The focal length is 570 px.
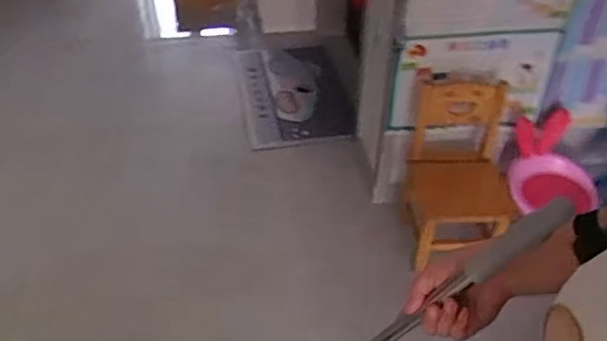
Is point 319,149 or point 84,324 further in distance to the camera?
point 319,149

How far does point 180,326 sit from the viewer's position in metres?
1.53

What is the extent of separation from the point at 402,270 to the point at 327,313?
0.884 ft

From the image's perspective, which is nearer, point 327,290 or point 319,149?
point 327,290

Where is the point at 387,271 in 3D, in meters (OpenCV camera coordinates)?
(0.255, 0.305, 1.730)

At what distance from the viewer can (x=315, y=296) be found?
1.66 m

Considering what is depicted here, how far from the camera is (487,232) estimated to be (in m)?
1.62

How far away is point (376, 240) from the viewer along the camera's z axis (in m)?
1.80

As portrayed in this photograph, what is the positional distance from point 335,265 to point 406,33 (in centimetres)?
69.8

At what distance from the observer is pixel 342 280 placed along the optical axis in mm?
1685

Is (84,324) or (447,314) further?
(84,324)

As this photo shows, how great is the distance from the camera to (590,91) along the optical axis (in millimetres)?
1687

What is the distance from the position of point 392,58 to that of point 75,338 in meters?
1.10

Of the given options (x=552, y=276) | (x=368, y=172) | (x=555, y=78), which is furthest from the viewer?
(x=368, y=172)

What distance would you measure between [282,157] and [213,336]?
71.3 cm

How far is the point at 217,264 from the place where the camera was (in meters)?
1.64

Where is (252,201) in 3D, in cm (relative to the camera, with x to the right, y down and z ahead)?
(-17.4, 10.6, 194.7)

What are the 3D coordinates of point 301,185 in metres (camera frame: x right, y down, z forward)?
(-0.007, 0.051, 1.937)

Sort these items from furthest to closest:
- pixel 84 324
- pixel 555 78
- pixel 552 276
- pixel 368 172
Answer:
pixel 368 172 > pixel 555 78 > pixel 84 324 > pixel 552 276

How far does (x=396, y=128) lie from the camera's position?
1.74 meters

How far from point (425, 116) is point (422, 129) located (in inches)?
2.00

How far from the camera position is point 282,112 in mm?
2229

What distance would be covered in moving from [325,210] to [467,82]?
0.60 meters
